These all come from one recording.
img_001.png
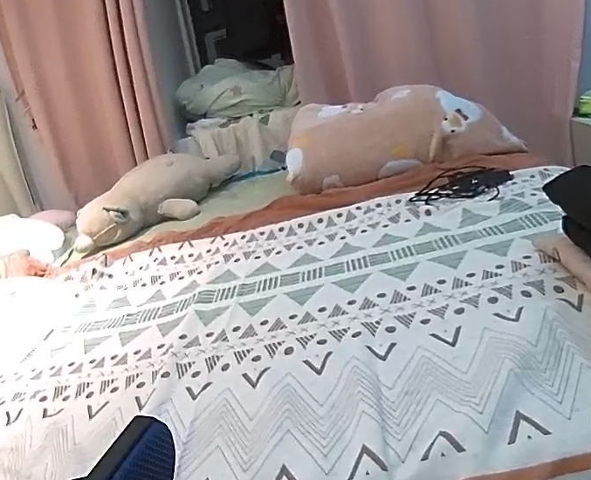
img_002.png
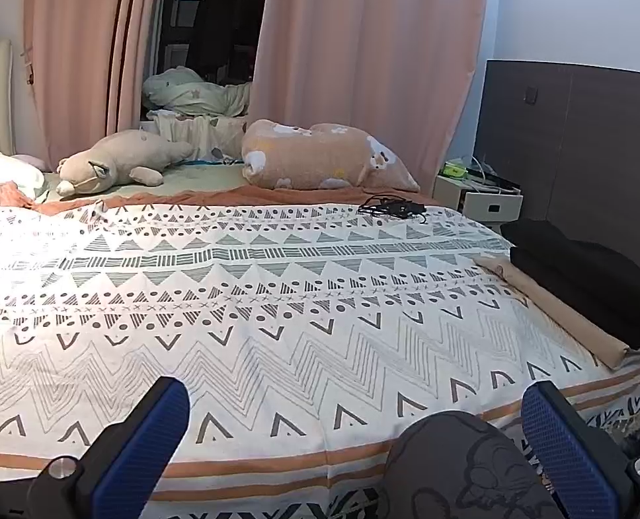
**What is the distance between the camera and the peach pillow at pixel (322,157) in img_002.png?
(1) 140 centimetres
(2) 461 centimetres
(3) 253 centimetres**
1

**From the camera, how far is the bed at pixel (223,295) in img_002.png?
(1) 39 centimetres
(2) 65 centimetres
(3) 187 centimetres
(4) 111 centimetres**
2

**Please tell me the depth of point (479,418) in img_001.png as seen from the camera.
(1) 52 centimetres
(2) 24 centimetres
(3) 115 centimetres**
1

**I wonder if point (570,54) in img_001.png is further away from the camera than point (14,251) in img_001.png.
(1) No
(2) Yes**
2

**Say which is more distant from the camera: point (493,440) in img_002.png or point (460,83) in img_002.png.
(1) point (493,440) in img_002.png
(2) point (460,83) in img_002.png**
2

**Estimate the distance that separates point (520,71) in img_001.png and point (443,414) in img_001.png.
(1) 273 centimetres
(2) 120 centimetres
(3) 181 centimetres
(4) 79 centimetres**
3

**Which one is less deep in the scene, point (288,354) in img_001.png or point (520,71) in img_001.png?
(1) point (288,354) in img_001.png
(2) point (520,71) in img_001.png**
1

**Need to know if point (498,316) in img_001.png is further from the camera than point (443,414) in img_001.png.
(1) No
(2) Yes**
2

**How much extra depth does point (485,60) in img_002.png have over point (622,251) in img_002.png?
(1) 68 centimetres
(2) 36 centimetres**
1

